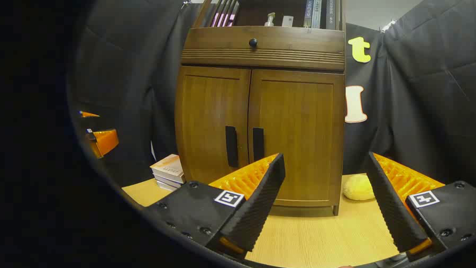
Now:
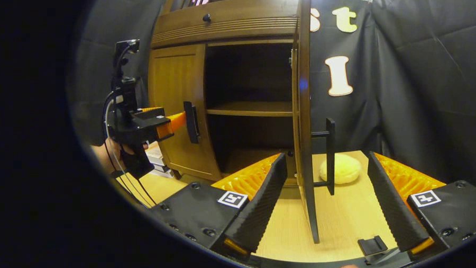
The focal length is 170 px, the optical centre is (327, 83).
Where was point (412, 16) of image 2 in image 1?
[425, 49]
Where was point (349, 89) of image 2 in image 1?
[364, 117]
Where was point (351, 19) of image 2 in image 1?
[366, 50]
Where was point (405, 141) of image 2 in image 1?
[414, 163]
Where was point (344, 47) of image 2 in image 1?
[359, 77]
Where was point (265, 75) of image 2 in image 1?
hidden
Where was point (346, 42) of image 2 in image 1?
[361, 72]
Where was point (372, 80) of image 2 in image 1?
[384, 109]
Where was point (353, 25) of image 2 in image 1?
[367, 56]
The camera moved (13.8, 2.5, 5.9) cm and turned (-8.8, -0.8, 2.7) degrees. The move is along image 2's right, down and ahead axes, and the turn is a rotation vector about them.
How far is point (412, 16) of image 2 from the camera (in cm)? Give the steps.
In image 1: (425, 49)
Lens distortion: too large to triangulate
Depth: about 83.8 cm
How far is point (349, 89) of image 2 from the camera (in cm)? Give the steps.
In image 1: (364, 117)
Lens distortion: too large to triangulate
Depth: about 127.6 cm
